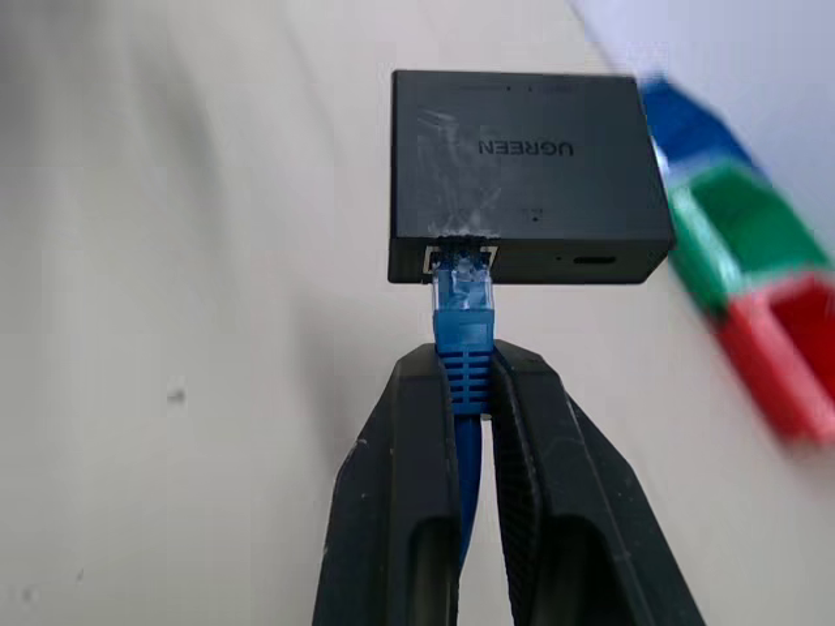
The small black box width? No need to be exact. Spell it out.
five centimetres
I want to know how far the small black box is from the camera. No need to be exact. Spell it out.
ten centimetres
